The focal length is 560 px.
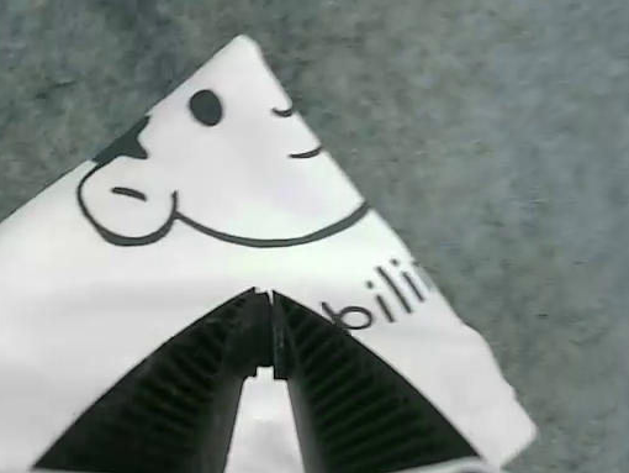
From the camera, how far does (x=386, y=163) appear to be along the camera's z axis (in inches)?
7.84

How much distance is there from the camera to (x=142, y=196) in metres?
0.19

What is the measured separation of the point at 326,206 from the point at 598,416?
14.7 centimetres

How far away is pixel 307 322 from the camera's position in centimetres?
12.1

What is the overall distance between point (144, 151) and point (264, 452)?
0.12 meters

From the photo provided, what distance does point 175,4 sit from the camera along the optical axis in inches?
6.96

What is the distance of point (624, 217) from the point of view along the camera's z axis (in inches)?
8.62

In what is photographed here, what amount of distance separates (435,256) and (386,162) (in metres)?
0.04

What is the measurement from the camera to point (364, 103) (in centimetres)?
19.4

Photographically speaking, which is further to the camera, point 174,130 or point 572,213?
point 572,213

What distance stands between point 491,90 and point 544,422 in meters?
0.14

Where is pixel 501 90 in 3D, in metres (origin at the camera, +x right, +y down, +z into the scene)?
(0.067, -0.052, 0.201)

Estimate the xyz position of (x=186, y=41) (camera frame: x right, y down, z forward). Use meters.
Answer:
(-0.041, -0.063, 0.179)

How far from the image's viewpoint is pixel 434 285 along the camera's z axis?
21.1 cm

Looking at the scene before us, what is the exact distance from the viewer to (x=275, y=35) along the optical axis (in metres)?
0.18

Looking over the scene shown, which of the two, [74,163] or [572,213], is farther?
[572,213]

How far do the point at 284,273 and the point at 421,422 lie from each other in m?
0.11

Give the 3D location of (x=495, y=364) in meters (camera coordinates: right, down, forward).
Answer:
(0.071, 0.050, 0.222)

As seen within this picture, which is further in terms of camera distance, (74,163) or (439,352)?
(439,352)

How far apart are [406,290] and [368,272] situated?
0.02 m

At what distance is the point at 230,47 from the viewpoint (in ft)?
0.60
